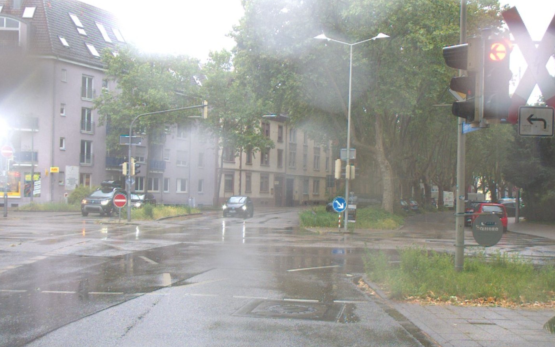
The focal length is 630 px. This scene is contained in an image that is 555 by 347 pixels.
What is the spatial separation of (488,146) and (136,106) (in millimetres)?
53260

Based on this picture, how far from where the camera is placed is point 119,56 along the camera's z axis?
2206 inches

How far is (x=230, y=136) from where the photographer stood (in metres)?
63.6

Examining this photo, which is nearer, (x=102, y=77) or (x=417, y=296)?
(x=417, y=296)

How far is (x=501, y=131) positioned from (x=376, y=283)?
4.12 m

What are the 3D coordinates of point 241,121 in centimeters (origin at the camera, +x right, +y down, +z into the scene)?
(-374, -501, 6492)

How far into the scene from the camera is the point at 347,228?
97.7 ft

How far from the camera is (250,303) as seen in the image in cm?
861

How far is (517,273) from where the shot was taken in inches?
429

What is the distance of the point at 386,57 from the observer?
111 feet

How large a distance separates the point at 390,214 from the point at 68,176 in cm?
3044

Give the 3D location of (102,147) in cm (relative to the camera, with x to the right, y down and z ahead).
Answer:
(-1590, -223, 5741)

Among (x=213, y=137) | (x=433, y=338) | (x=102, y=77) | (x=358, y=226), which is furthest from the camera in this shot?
(x=213, y=137)

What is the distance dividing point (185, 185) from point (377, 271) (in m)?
58.3

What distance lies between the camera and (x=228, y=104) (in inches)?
2711

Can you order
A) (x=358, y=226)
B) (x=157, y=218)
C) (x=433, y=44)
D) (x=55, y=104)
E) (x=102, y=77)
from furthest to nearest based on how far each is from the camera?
1. (x=102, y=77)
2. (x=55, y=104)
3. (x=157, y=218)
4. (x=358, y=226)
5. (x=433, y=44)

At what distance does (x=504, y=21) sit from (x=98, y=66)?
176 feet

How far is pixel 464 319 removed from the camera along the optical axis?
774cm

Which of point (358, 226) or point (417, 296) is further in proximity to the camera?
point (358, 226)

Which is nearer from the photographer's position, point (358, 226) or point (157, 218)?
point (358, 226)

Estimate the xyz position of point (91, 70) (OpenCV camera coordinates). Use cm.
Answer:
(-1656, -873, 5633)

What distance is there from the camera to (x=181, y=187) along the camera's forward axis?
67.6 metres

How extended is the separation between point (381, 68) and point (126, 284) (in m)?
18.3
